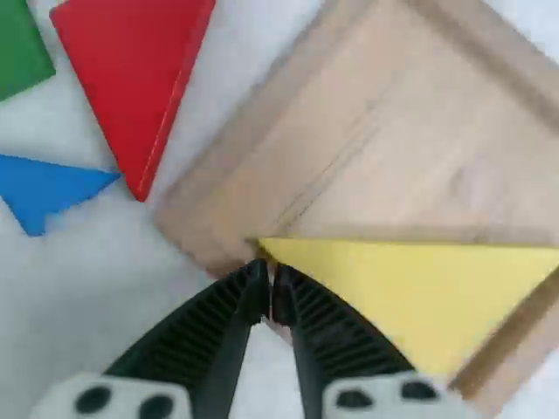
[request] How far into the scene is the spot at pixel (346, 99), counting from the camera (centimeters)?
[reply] about 13.3 cm
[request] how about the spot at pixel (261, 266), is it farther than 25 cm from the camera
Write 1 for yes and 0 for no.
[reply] 0
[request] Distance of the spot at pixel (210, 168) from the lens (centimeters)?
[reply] about 13.0 cm
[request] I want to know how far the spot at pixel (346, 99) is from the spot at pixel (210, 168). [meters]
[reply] about 0.051 m
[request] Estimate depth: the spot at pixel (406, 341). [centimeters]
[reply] about 13.7 cm
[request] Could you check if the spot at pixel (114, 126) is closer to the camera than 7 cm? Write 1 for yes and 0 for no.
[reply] 0
